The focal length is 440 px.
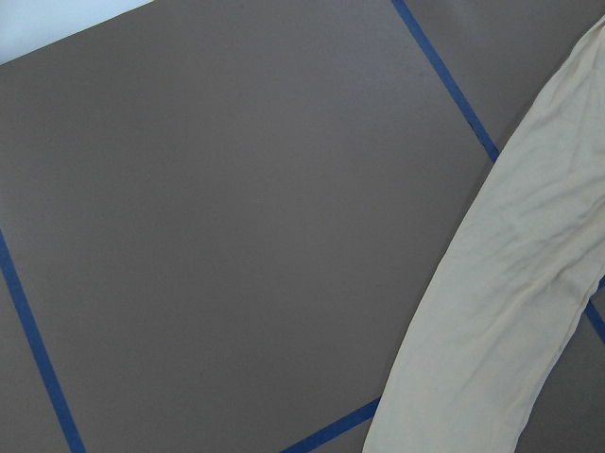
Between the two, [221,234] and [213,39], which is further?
[213,39]

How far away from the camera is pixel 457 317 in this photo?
1.133 ft

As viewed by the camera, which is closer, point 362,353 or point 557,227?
point 362,353

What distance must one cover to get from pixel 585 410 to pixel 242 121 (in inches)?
14.08

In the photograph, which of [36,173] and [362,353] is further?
[36,173]

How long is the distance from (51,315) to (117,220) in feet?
0.29

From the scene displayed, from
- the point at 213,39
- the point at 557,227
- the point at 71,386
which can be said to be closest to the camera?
the point at 71,386

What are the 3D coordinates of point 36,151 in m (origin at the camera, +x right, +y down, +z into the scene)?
(-0.224, -0.065, 0.368)

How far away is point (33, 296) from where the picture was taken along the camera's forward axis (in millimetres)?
343

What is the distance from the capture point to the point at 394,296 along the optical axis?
1.150 ft

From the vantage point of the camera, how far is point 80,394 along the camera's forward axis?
329 mm

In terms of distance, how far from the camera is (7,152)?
0.37 metres

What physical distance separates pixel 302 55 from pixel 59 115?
0.711 ft

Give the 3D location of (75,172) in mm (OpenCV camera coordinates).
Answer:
(-189, -47, 365)

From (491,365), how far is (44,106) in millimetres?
425

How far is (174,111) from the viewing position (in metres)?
0.38

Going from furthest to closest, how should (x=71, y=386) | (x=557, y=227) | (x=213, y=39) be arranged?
(x=213, y=39) → (x=557, y=227) → (x=71, y=386)

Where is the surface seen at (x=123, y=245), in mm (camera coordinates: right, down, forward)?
(-144, 13, 353)

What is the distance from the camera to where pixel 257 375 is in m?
0.34

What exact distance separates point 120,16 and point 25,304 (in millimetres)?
263

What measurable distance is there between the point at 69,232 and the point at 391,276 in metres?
0.26

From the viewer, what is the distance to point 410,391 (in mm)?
332

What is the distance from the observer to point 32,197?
1.179ft
